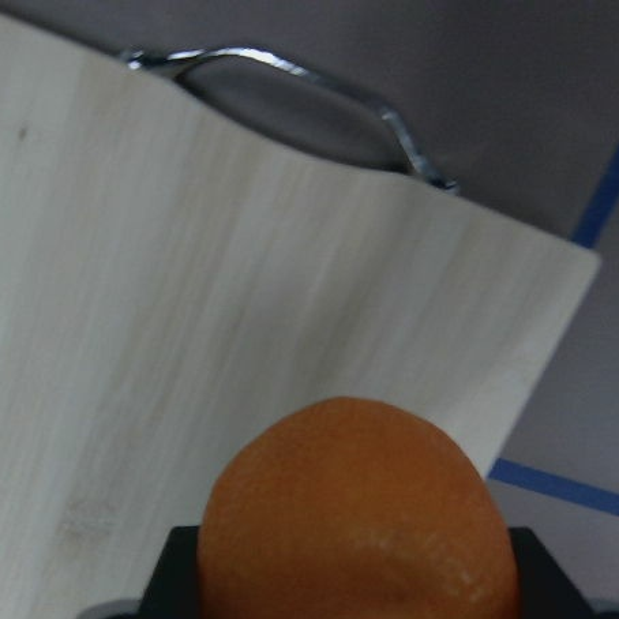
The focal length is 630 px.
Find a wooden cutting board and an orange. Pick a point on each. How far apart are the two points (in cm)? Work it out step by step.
Wooden cutting board: pixel (111, 280), depth ~ 22.9 cm
Orange: pixel (353, 531), depth ~ 12.6 cm
Difference across the image ~ 9.8 cm
Depth difference = 22.9 - 12.6 = 10.3 cm
Distance = sqrt(difference across the image**2 + depth difference**2) = sqrt(9.8**2 + 10.3**2) = 14.2 cm
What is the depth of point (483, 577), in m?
0.123
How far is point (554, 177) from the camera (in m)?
0.247
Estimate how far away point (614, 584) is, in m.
0.307
